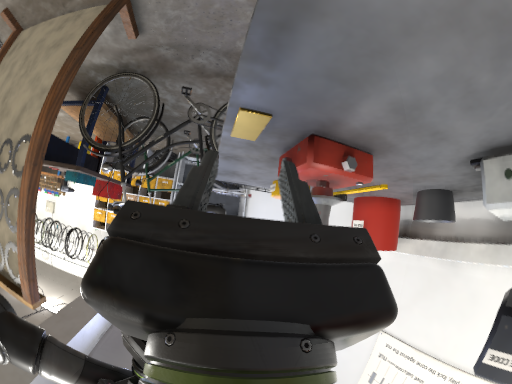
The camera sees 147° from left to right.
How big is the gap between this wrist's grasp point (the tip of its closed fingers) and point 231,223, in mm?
94

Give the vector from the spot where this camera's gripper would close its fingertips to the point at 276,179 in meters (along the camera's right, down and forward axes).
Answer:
(0.056, -0.010, 0.327)

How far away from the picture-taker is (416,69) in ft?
0.256

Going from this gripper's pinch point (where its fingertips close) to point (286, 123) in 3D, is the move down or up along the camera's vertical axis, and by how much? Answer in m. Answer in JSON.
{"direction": "up", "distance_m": 0.049}

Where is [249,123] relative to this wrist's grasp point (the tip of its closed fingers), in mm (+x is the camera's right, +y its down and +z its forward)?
(-1, -49, 35)

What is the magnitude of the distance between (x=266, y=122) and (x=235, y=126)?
3.7 cm

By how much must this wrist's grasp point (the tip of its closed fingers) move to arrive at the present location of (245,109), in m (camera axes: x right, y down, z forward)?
(-0.004, -0.055, 0.011)

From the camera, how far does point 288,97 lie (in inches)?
5.82

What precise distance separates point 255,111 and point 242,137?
0.065 meters

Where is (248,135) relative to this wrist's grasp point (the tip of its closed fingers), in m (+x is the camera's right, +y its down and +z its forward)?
(-0.004, -0.046, 0.067)

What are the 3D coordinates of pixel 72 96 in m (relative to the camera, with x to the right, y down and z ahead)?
(-2.092, -1.089, 1.393)

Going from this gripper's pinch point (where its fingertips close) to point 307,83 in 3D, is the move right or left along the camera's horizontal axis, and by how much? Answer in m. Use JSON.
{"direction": "right", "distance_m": 0.042}

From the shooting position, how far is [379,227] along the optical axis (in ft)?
1.649

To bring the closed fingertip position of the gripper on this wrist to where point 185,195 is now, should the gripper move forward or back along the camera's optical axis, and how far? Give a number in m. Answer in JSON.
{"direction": "back", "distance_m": 0.060}

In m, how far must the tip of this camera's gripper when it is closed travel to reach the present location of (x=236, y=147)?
0.137

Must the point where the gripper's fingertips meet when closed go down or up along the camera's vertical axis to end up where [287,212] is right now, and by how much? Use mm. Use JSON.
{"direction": "down", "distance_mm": 34}

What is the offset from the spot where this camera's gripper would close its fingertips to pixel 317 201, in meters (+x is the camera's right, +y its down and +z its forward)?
(0.081, 0.033, 0.074)

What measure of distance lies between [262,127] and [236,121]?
2.8 cm

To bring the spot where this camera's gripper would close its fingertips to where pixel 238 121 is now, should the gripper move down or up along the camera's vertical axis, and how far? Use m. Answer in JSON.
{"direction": "up", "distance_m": 0.051}

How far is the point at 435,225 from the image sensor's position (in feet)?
1.543
